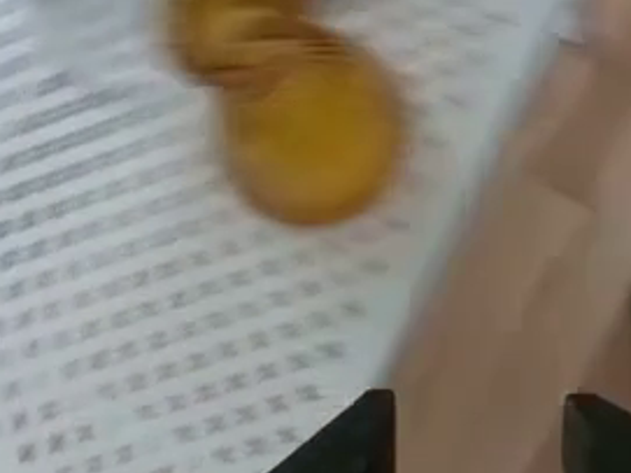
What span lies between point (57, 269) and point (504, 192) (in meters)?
0.233

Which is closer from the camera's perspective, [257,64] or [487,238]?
[257,64]

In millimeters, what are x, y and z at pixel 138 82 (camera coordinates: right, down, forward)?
(-62, -54, 285)

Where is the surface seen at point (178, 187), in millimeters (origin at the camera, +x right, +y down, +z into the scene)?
(-47, -16, 276)

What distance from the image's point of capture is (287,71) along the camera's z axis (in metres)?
0.215

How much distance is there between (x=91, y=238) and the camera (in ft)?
0.915

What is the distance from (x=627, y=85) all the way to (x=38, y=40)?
289 millimetres

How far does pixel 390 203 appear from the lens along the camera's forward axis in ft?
0.849

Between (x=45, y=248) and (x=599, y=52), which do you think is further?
(x=599, y=52)

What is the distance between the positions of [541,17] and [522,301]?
0.177 metres

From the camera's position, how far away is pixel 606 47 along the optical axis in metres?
0.406

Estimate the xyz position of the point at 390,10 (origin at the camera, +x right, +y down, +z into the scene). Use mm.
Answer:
(27, -78, 270)

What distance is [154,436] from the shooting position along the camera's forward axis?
0.263 meters

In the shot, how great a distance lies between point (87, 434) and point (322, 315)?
0.302 feet

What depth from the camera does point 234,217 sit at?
0.270 meters

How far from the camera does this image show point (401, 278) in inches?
10.00

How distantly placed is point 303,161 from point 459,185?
5.3cm

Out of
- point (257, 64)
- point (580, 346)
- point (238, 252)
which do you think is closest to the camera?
point (257, 64)

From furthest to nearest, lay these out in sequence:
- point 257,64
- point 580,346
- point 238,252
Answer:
point 580,346
point 238,252
point 257,64

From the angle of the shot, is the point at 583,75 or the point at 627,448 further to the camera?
the point at 583,75

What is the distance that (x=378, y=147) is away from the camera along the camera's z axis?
25.0cm

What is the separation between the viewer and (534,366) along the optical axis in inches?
15.20

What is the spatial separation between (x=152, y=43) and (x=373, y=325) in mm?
129
